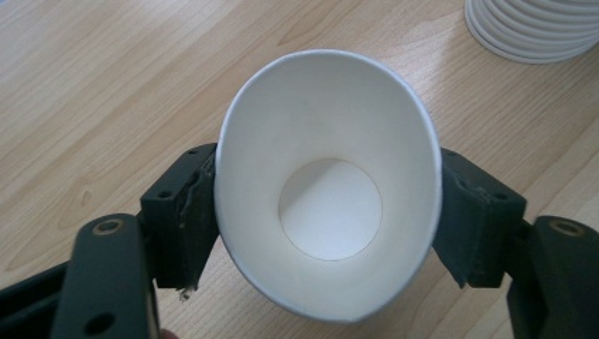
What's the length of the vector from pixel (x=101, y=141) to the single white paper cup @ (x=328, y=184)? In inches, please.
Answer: About 6.1 in
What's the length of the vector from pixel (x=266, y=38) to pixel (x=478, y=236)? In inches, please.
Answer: About 6.9 in
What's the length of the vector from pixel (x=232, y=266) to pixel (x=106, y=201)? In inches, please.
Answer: About 3.6 in
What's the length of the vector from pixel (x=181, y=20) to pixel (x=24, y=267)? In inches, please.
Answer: About 7.3 in
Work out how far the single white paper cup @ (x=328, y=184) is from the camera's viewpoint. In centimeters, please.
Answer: About 15.0 cm
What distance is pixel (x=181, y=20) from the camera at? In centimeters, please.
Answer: About 21.5 cm
